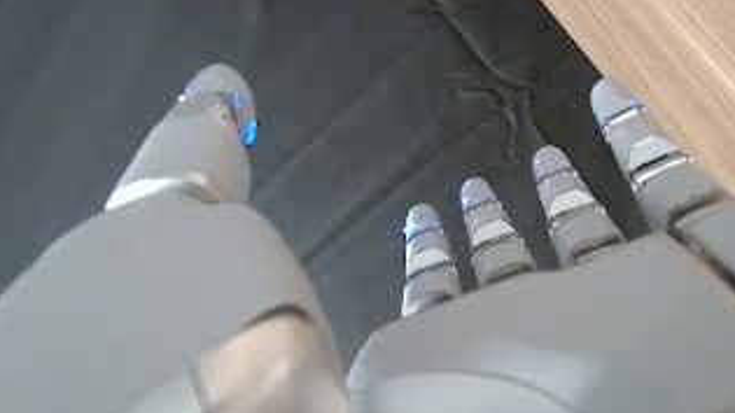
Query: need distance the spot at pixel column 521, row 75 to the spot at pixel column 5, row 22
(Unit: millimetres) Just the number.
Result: 659
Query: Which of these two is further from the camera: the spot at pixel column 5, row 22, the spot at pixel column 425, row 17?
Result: spot at pixel column 5, row 22
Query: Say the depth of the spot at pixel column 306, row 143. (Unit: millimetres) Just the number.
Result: 546
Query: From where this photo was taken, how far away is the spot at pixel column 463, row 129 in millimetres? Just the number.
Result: 512
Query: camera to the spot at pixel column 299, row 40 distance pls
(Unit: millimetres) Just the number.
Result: 563
